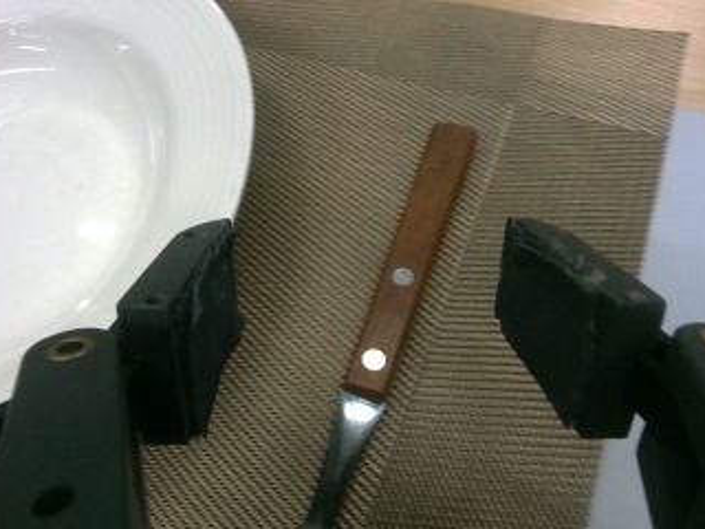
estimated 3D distance, the fork at x=404, y=289 to point x=58, y=265: 12.2 cm.
excess range of point x=60, y=192 relative to point x=124, y=256: 2.6 cm.
point-to-point distance point x=551, y=197–point x=93, y=316: 15.0 cm.
farther object (point x=512, y=331 | the fork at x=404, y=289): The fork at x=404, y=289.
proximity winner point x=551, y=197 vs point x=93, y=316: Point x=93, y=316.
